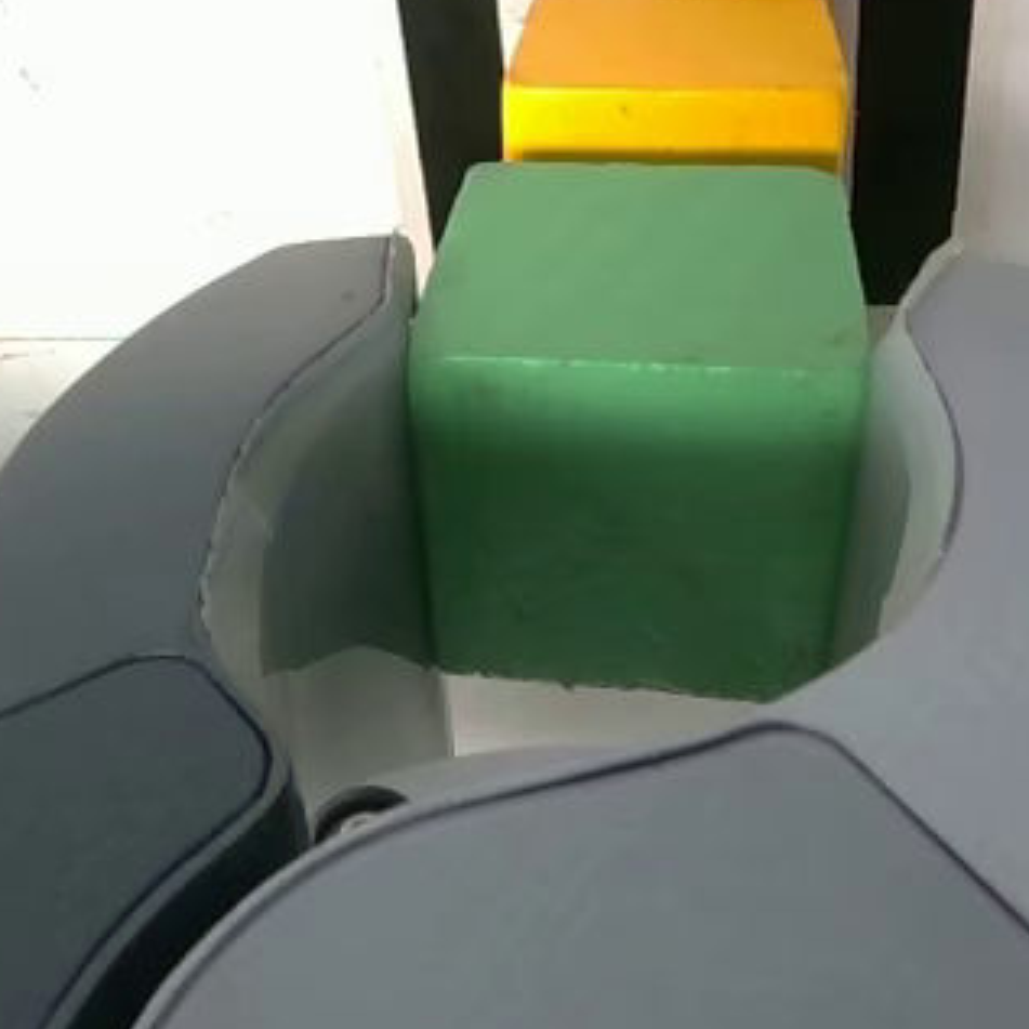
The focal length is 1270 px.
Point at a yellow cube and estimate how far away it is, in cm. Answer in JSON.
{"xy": [631, 73], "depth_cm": 15.2}
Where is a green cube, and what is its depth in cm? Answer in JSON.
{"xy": [572, 546], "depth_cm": 11.3}
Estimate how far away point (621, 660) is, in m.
0.118
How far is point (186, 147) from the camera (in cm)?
25.2
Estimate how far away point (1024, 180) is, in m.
0.222
